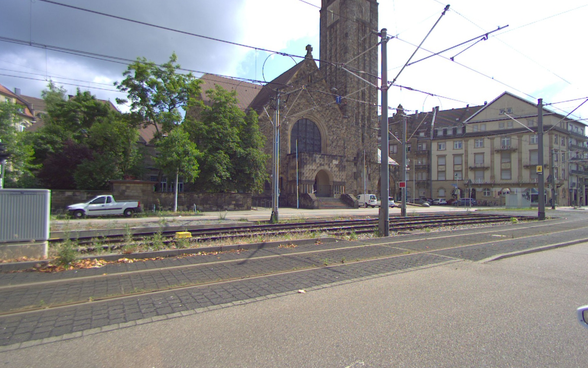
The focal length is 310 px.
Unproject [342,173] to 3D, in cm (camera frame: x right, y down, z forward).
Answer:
(671, -134, 4219)

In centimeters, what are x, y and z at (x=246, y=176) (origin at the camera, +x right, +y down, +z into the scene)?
(-478, -73, 3091)

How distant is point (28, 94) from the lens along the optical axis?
67.8 metres

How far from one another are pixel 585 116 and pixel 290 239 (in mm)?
20450

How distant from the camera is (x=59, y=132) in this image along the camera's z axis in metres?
28.9

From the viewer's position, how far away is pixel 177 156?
2360cm

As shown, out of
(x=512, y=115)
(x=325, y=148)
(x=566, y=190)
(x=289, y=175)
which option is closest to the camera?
(x=289, y=175)

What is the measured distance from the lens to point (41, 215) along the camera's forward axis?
6.10 metres

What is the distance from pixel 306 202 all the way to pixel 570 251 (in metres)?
29.6

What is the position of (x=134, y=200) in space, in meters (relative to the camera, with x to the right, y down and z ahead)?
(-11.55, 1.14, 22.14)

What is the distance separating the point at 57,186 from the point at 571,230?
36.3 m

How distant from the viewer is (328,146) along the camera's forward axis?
45.5 metres

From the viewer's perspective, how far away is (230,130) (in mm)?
29324

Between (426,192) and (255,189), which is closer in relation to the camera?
(255,189)

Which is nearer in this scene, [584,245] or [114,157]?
[584,245]

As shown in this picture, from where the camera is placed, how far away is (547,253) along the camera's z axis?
727 cm

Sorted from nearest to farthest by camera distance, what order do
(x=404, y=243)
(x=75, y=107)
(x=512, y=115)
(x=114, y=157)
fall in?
(x=404, y=243), (x=114, y=157), (x=75, y=107), (x=512, y=115)

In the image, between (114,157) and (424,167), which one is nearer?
(114,157)

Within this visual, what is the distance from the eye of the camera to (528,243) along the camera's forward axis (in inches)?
321

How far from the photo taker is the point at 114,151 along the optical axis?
28154 millimetres

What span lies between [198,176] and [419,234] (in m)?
22.4

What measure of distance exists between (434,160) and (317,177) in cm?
4464

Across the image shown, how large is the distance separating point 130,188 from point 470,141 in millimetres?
71945
